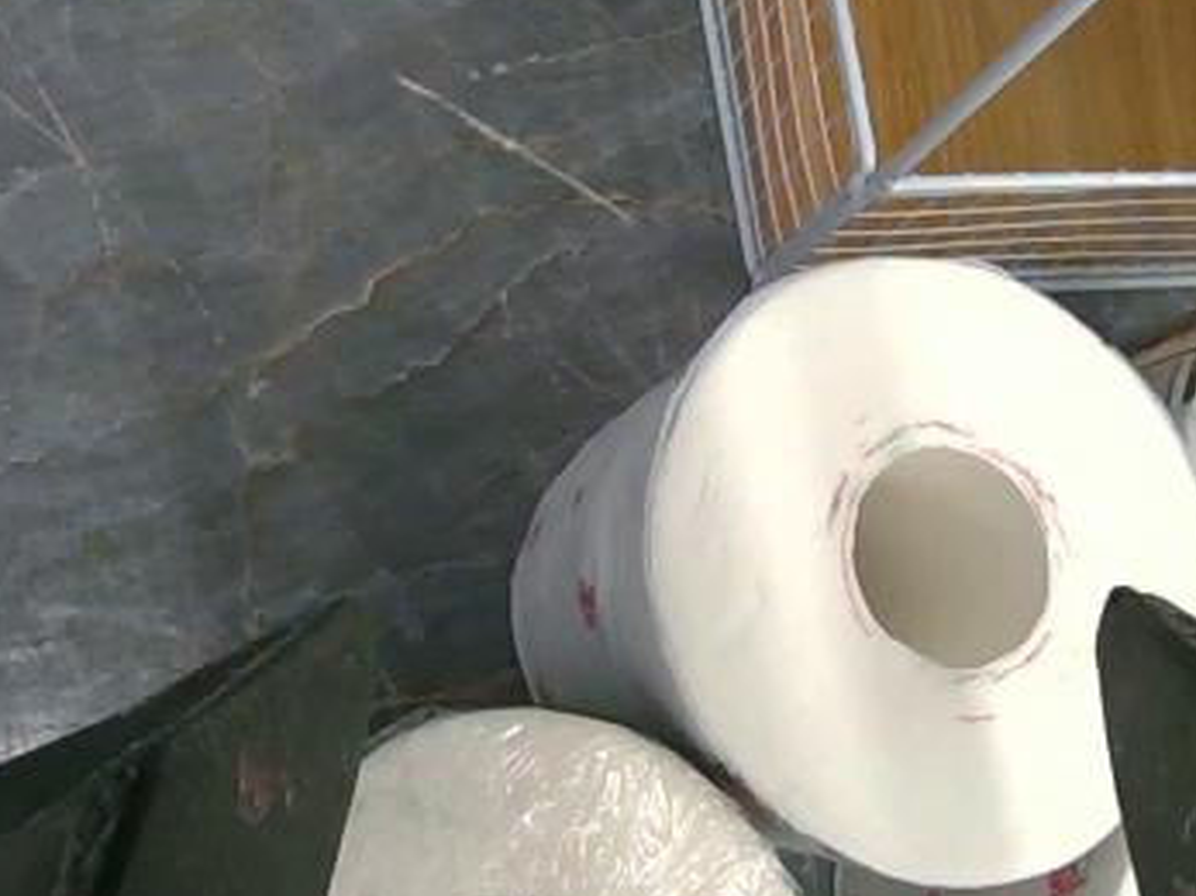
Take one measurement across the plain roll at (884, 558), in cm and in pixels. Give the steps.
Physical size ≈ 10.4 cm
Edges: (754, 804), (1028, 290)
Apparent size = √((1028 − 754)² + (804 − 290)²) = 582 px
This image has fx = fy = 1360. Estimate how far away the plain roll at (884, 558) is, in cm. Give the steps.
Depth = focal length × physical size ÷ apparent size = 1360 × 10.4 ÷ 582 = 24.3 cm
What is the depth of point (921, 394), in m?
0.236
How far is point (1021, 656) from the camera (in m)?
0.234
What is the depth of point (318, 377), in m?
0.316
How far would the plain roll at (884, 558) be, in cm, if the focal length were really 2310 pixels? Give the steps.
Depth = focal length × physical size ÷ apparent size = 2310 × 10.4 ÷ 582 = 41.3 cm
